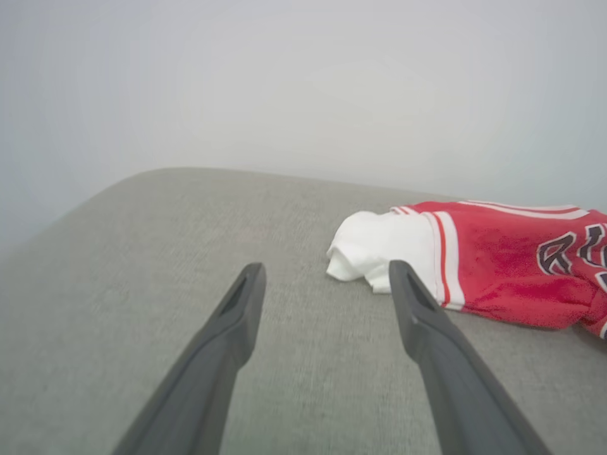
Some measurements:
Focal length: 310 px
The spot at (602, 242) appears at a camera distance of 21.1 cm.
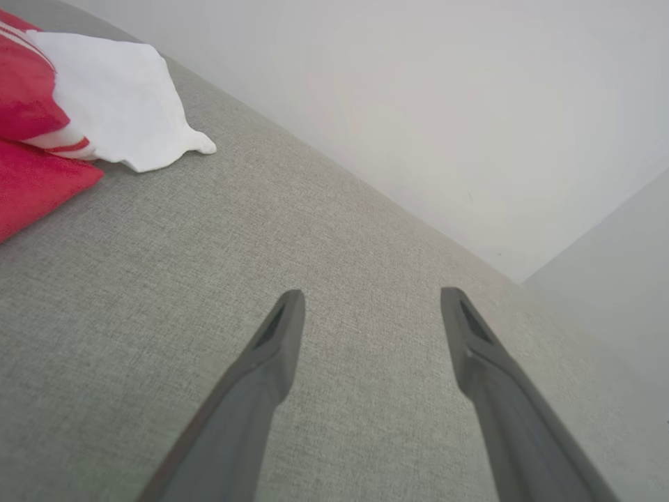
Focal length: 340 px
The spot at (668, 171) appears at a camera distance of 56.6 cm.
